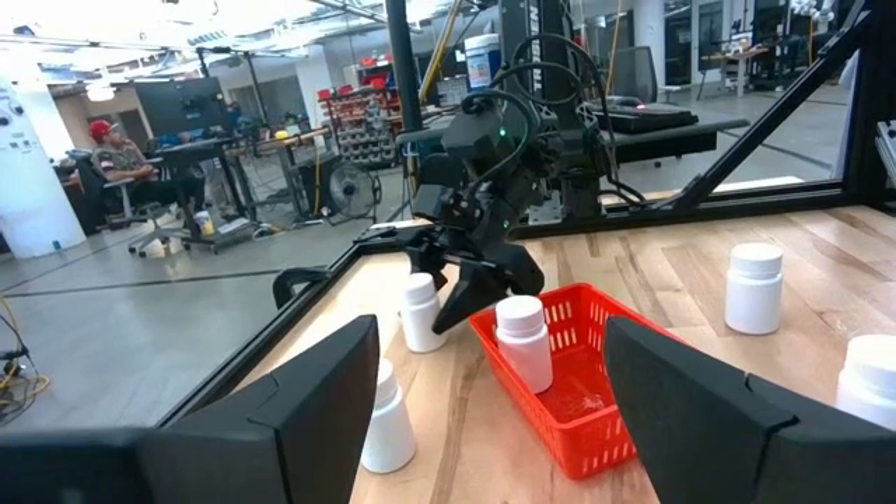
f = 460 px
If the bottle at x=524, y=343 and the cap at x=758, y=258 were accidentally swapped, on which side of the cap at x=758, y=258 would the bottle at x=524, y=343 then be, left or right?
1. right
2. left
1.
With y pointing up, when moving the mouse from the cap at x=758, y=258 to the bottle at x=524, y=343, is the vertical offset positive or negative?
1. negative
2. positive
1.
If a cursor that belongs on the cap at x=758, y=258 sat on the bottle at x=524, y=343 instead, which way would it be off, left or right?
1. right
2. left
2.
